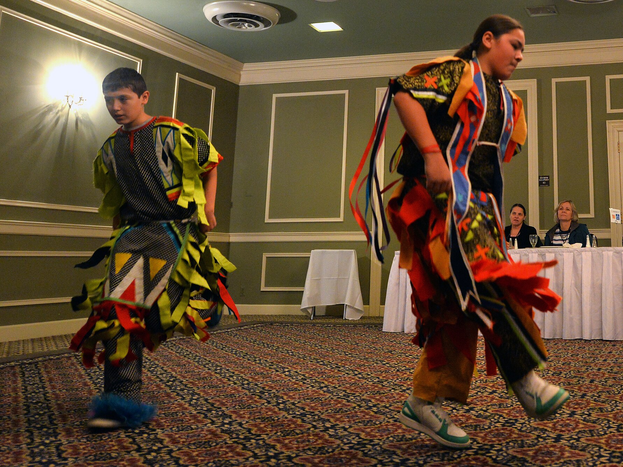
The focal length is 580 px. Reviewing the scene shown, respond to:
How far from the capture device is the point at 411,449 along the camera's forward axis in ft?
5.33

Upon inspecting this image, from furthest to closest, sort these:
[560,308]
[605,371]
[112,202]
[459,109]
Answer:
[560,308] > [605,371] > [112,202] > [459,109]

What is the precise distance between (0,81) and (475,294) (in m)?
4.52

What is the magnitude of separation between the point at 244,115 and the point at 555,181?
149 inches

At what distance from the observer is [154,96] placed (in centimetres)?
617

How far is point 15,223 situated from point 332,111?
12.8 ft

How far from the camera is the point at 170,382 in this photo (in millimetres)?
2677

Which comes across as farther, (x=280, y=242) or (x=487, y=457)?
(x=280, y=242)

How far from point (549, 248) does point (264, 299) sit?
3.53m

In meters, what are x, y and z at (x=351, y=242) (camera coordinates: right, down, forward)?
(0.48, 0.11, 6.93)

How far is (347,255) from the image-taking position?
6.57 metres

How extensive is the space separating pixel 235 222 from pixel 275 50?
2.14 m

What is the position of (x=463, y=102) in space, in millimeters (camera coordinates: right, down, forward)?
(394, -340, 1512)

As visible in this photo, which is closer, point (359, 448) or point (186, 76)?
point (359, 448)

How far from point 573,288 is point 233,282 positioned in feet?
13.3

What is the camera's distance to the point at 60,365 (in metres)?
3.20

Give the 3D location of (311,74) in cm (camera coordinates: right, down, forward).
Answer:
(0, -198, 727)

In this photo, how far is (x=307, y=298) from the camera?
6441mm

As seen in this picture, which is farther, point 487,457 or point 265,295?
point 265,295

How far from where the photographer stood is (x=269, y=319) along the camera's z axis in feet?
20.8

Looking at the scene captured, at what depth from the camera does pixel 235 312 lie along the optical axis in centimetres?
215

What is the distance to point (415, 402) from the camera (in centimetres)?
161

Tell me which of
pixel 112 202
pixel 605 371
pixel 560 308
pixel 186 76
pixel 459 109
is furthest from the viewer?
pixel 186 76
